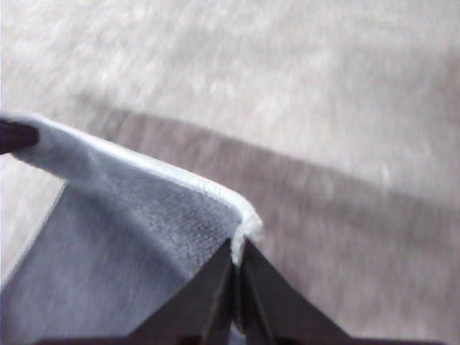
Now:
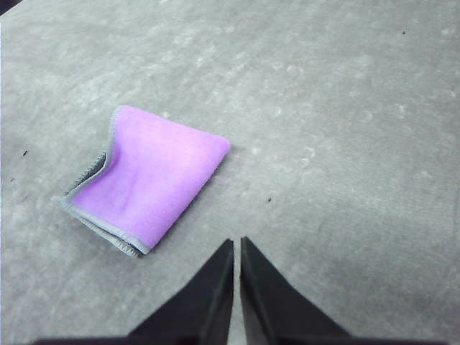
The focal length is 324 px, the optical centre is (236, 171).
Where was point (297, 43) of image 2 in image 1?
[224, 31]
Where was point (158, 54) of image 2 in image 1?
[61, 70]
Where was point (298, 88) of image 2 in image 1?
[223, 129]
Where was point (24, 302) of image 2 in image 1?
out of view
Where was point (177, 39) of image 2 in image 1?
[79, 41]
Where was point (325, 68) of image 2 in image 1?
[263, 83]
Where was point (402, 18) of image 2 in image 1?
out of view
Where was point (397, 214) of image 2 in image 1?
out of view
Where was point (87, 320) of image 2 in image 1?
out of view
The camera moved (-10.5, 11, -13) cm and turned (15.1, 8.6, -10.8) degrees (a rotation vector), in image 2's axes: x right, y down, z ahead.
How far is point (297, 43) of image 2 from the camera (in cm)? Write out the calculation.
Same point in image 1: (224, 31)
Lens distortion: small
With the camera's turn undone = (224, 31) rotated by (-15.1, -8.6, 10.8) degrees = (195, 118)
Shift in x = 195 - 297 = -102 px
Pixels from centre = 195 - 236 = -41 px
Depth = (focal length * move right - pixels from centre * move ahead) / shift = (324 * (-10.5) - (-41) * (-13)) / (-102) = (-3402 - 533) / (-102) = -3935 / (-102) = 38.6 cm
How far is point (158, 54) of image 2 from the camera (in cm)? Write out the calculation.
Same point in image 1: (61, 70)
Lens distortion: small
With the camera's turn undone = (61, 70) rotated by (-15.1, -8.6, 10.8) degrees = (21, 117)
Shift in x = 21 - 158 = -137 px
Pixels from centre = 21 - 236 = -215 px
Depth = (focal length * move right - pixels from centre * move ahead) / shift = (324 * (-10.5) - (-215) * (-13)) / (-137) = (-3402 - 2795) / (-137) = -6197 / (-137) = 45.2 cm
